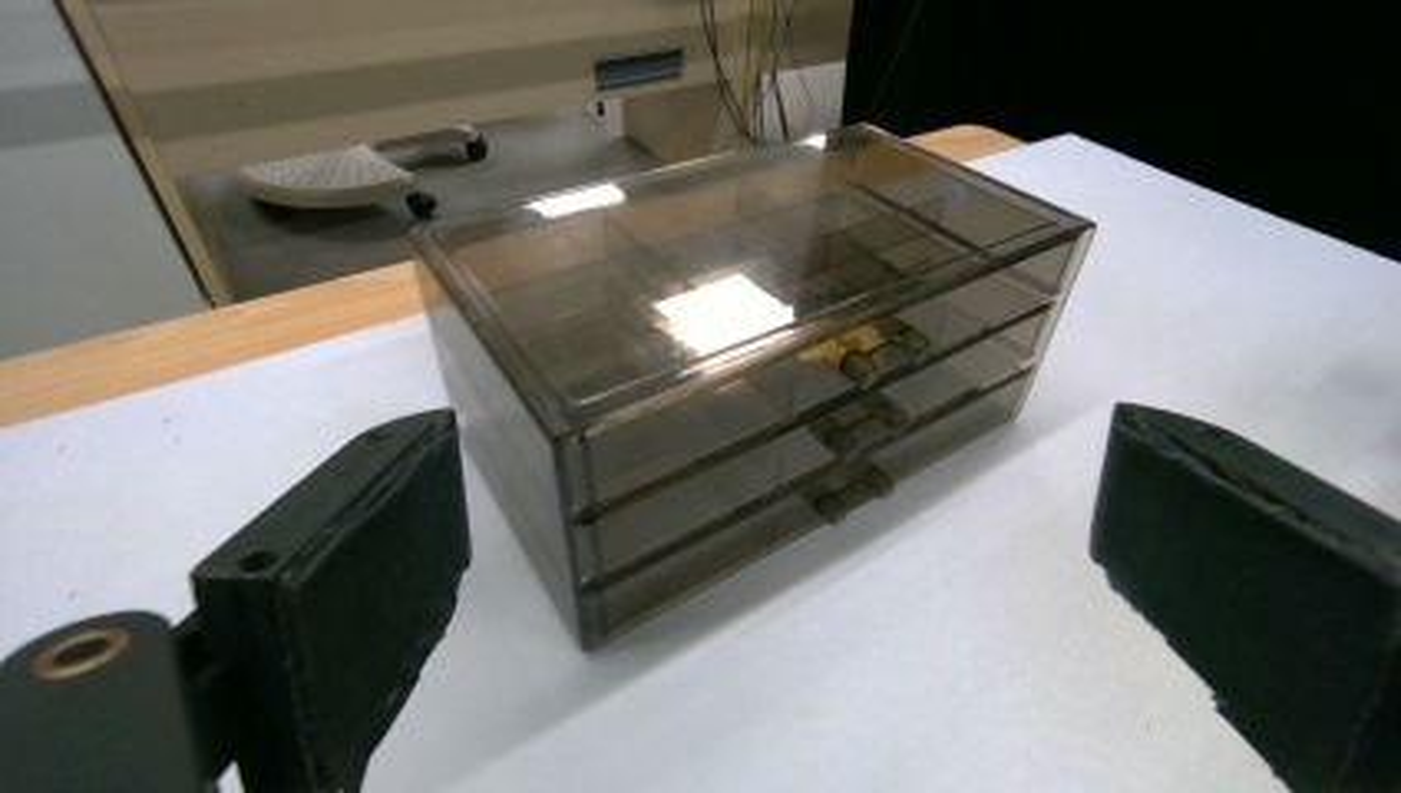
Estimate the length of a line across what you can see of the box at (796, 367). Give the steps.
Physical size: about 16.7 cm
Endpoints: (691, 163), (866, 501)
Size in the image = sqrt((866 - 691)^2 + (501 - 163)^2) = 381 px
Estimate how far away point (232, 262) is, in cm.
153.6
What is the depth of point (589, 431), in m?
0.189
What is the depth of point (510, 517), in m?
0.281
